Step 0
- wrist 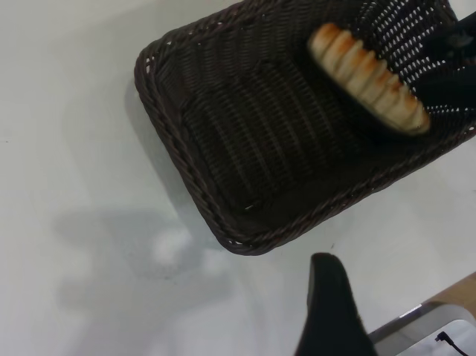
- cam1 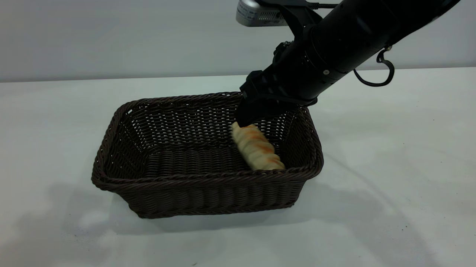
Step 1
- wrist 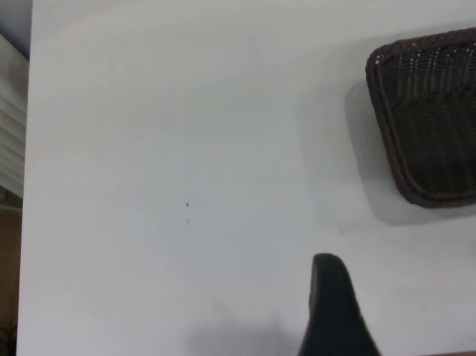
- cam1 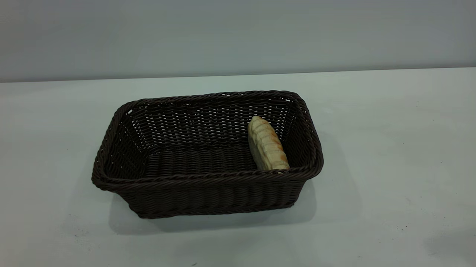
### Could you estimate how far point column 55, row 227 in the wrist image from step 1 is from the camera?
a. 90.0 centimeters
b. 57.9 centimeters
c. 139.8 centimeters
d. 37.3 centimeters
b. 57.9 centimeters

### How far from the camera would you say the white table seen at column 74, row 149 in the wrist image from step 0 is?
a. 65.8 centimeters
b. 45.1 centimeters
b. 45.1 centimeters

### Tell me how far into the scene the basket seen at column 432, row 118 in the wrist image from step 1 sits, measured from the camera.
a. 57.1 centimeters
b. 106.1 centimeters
a. 57.1 centimeters

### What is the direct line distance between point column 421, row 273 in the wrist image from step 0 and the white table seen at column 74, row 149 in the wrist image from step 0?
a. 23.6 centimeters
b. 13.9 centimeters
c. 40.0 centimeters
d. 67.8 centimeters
c. 40.0 centimeters

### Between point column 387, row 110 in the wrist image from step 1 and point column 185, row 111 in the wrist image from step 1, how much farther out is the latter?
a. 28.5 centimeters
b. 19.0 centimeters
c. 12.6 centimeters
c. 12.6 centimeters

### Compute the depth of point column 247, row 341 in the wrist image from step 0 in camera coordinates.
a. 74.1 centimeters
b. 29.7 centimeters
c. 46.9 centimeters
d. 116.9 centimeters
c. 46.9 centimeters

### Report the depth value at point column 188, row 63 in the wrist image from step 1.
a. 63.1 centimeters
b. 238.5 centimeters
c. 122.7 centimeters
a. 63.1 centimeters

